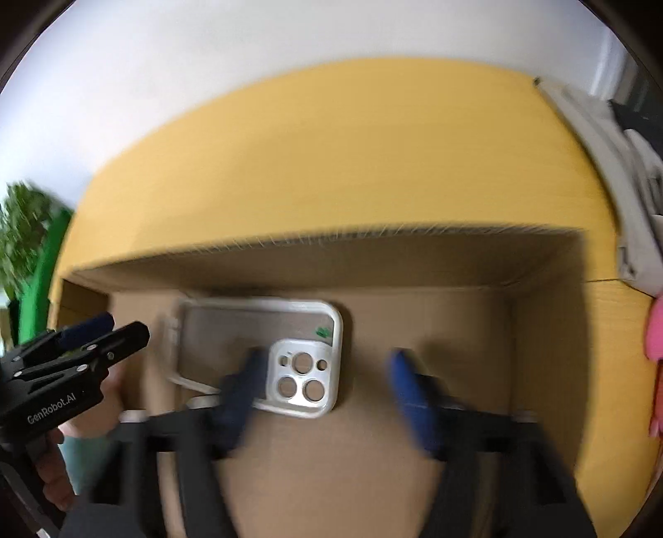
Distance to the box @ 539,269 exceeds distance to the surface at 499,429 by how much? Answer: 4.8 centimeters
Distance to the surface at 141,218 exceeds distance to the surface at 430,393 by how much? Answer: 19.6 centimeters
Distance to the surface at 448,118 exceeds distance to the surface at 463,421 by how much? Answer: 14.5 centimeters
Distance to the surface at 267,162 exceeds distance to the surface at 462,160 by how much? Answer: 5.2 centimeters
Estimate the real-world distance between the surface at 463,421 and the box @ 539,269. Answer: 10.0 centimeters
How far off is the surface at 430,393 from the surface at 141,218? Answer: 38.5 centimeters
